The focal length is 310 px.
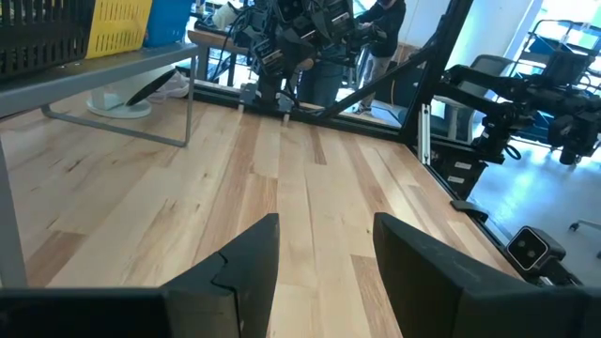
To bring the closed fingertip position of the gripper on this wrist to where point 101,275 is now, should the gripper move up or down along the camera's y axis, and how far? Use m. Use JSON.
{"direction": "down", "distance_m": 0.067}

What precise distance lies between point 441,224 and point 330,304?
0.26 m

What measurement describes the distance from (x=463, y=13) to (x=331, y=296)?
651mm

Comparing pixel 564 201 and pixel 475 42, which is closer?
pixel 564 201

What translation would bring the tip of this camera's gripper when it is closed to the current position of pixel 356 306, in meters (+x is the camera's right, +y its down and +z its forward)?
(0.041, 0.108, 0.175)

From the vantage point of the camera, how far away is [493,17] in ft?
13.87

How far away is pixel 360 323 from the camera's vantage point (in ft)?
0.88

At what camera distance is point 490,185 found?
125.71 inches

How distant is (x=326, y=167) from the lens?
545mm

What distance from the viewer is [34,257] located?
0.823 feet

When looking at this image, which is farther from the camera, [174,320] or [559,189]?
[559,189]

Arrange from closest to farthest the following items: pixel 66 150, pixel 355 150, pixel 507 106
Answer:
pixel 66 150 → pixel 355 150 → pixel 507 106

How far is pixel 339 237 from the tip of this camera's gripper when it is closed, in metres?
0.27

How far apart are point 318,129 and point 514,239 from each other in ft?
1.47

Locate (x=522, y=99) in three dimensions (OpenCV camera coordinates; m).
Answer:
(0.538, -0.176, 0.735)

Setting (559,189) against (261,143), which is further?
(559,189)

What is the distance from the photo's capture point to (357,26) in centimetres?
56.7

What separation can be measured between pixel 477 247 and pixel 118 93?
611mm

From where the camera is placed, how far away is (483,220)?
508 millimetres

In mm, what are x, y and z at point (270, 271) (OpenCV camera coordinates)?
(-9, 29, 87)

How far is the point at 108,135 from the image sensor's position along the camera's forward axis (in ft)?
1.52

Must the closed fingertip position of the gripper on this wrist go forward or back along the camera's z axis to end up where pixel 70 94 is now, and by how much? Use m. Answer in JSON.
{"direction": "forward", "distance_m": 0.098}

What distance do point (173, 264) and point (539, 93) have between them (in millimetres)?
844

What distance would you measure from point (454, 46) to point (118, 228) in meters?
0.72

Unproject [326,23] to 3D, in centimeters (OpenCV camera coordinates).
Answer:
(4.2, -25.9, 53.0)

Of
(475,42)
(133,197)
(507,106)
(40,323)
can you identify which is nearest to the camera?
(40,323)

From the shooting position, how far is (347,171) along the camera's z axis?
55.0 cm
